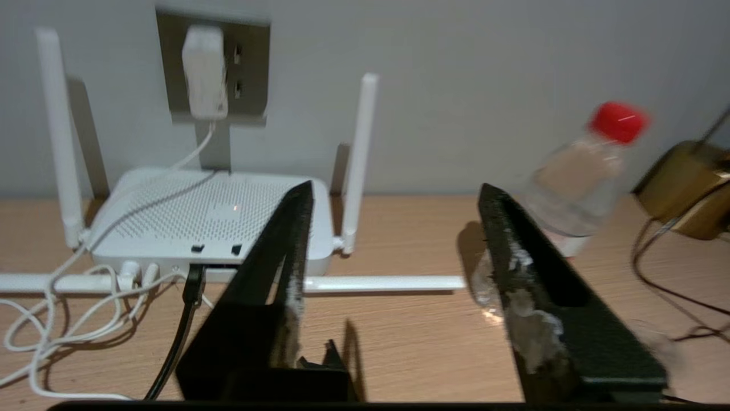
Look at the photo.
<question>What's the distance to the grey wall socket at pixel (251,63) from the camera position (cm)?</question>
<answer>30.3</answer>
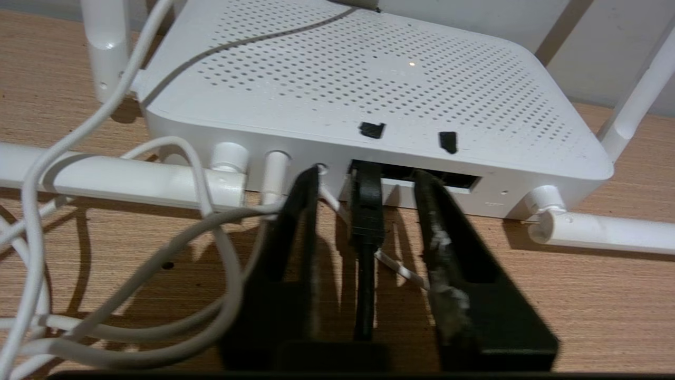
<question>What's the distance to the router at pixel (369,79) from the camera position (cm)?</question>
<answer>14.8</answer>
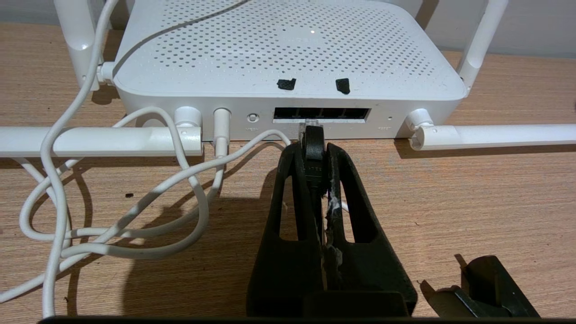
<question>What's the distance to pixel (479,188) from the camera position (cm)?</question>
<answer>17.5</answer>
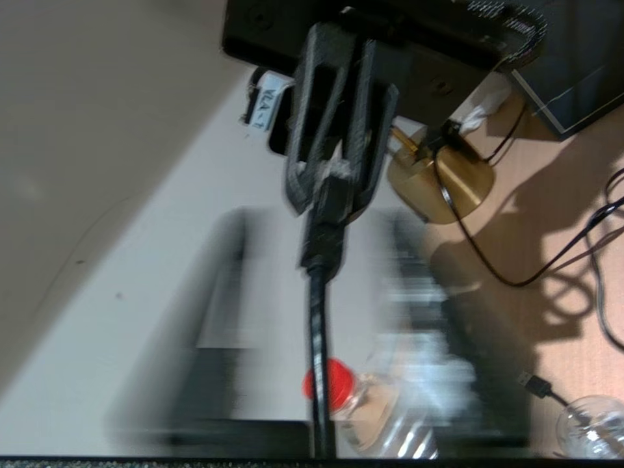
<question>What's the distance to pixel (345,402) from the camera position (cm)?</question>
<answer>27.5</answer>
